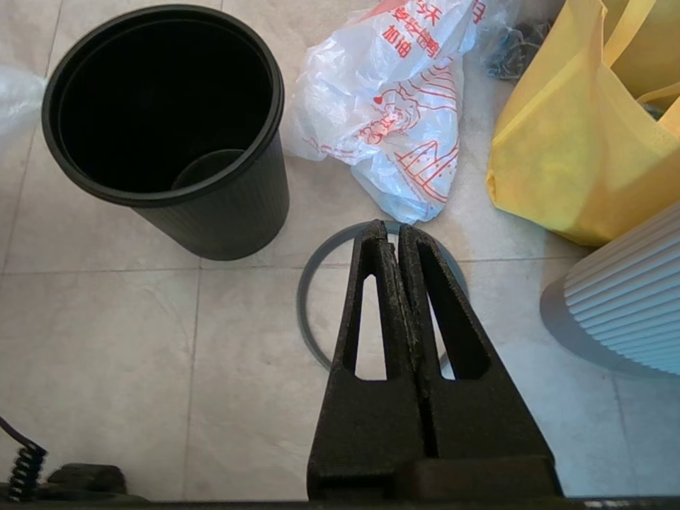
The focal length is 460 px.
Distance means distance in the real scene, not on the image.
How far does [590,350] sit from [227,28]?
2.041 ft

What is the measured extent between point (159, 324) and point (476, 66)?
67.0cm

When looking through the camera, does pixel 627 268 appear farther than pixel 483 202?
No

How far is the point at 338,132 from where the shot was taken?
653 millimetres

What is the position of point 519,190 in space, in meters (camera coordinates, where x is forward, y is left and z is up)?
(0.653, -0.262, 0.094)

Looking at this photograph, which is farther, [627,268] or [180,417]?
[180,417]

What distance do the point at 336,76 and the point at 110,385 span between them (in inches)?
21.76

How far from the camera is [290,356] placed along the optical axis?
0.661m

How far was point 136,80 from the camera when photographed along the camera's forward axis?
58.8cm

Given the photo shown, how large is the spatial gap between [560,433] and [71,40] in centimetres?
102.9

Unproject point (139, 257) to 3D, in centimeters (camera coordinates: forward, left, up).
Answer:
(71.4, 30.8, -0.4)

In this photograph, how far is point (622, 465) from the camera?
0.606m

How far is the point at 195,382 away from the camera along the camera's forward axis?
652 mm

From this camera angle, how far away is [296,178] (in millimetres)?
751

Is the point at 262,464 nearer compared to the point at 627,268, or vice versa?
the point at 627,268

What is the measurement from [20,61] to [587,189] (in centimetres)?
94.6

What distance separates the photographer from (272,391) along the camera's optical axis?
2.117 ft

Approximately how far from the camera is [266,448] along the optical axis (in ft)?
2.036

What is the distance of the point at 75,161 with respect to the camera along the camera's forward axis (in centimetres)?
50.6

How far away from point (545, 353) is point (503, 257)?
0.510 feet

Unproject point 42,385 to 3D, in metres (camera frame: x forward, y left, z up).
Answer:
(0.660, 0.423, -0.186)
